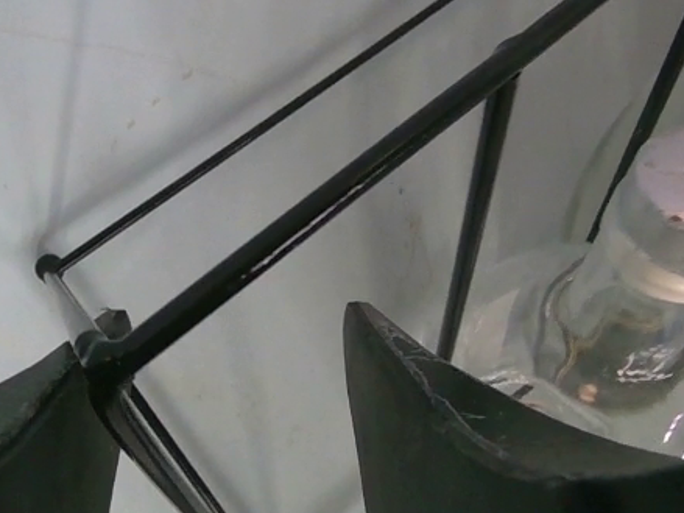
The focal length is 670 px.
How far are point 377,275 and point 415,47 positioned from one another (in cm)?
12.0

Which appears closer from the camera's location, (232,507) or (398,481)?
(398,481)

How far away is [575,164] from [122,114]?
0.855 feet

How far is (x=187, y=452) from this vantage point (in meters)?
0.30

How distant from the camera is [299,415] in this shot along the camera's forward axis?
1.085 feet

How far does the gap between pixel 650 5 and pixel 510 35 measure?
10.8cm

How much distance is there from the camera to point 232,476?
0.32 meters

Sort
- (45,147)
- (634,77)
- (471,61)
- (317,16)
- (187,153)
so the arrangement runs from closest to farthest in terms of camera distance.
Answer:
(45,147) < (187,153) < (317,16) < (471,61) < (634,77)

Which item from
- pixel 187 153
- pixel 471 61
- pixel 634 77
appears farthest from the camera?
pixel 634 77

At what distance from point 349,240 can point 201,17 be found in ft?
0.42

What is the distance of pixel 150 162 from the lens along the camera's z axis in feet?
0.95

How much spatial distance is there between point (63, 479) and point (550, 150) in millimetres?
356

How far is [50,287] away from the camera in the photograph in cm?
27.2

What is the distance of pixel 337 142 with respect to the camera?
1.097 ft

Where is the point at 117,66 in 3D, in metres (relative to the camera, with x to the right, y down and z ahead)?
(-0.099, -0.084, 0.281)

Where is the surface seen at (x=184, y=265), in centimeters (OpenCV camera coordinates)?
(-7.2, 0.4, 30.0)

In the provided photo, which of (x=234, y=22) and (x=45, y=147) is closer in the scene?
(x=45, y=147)

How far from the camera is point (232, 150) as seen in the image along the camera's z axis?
30.8cm

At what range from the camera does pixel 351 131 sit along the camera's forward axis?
33.8cm

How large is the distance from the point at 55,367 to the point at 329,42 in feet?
0.88

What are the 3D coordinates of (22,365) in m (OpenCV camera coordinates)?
(-0.135, 0.047, 0.268)

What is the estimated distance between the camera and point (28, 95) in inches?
10.40

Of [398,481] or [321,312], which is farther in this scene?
[321,312]
